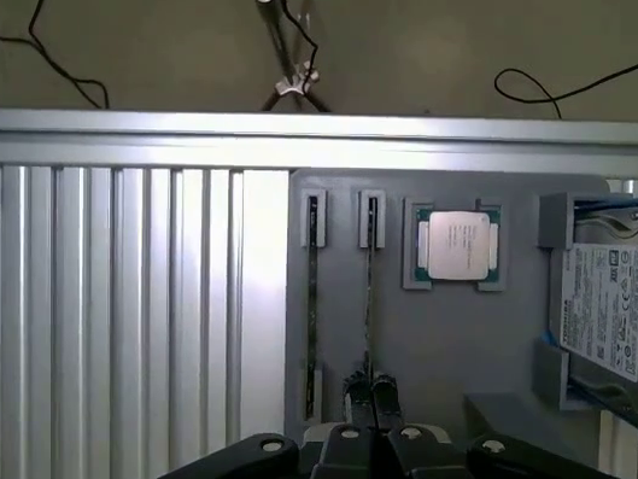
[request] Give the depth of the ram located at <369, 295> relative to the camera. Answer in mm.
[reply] The camera is 301 mm from the ram located at <369, 295>.
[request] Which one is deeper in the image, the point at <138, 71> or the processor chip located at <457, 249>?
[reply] Farther: the point at <138, 71>
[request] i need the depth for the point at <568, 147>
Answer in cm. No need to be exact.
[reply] Roughly 31 cm.
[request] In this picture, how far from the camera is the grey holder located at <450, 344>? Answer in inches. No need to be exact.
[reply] Its depth is about 12 in.
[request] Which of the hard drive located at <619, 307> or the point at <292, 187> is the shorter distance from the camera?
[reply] The hard drive located at <619, 307>, by the look of it.
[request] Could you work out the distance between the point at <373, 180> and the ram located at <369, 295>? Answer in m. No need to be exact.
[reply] Best guess: 0.07 m.
